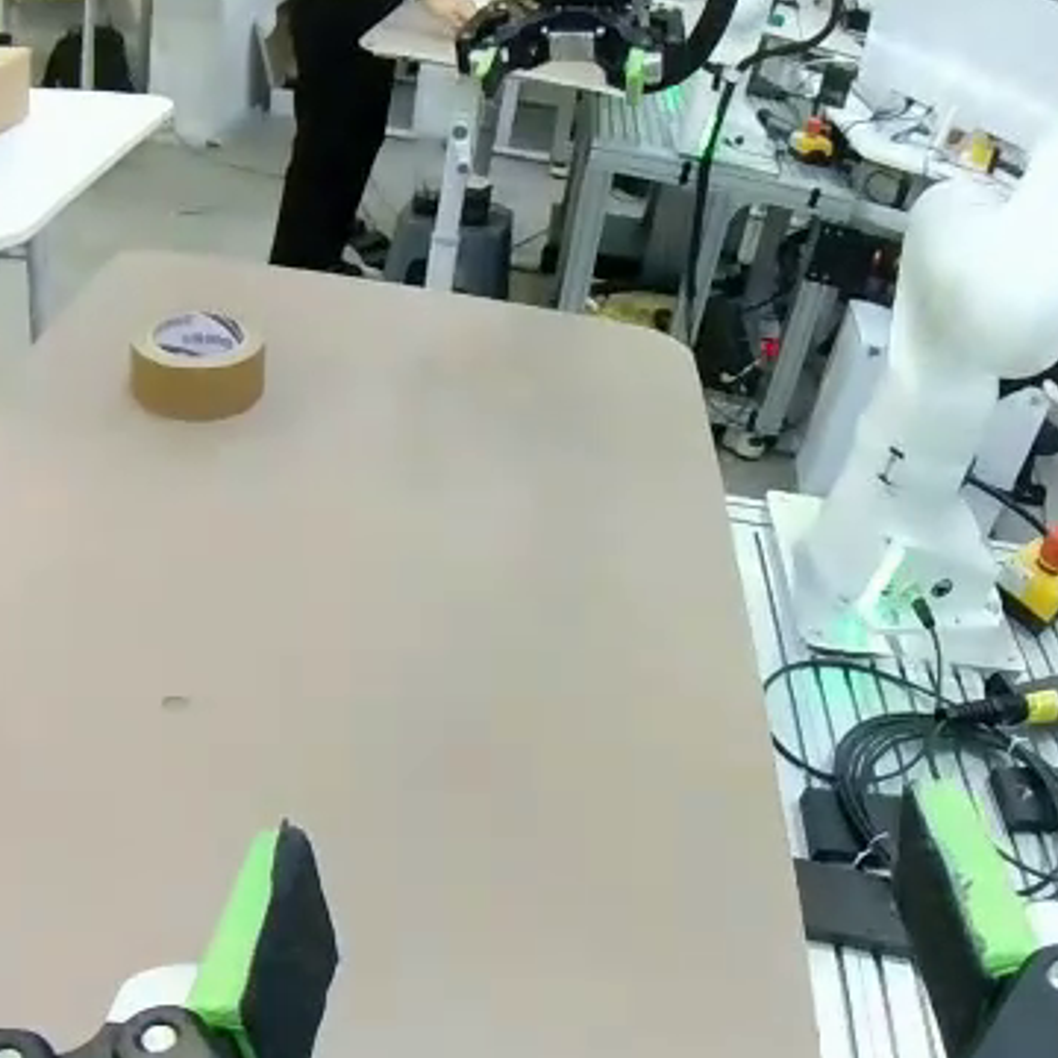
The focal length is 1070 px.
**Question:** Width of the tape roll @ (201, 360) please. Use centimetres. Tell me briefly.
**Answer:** About 10.2 centimeters.

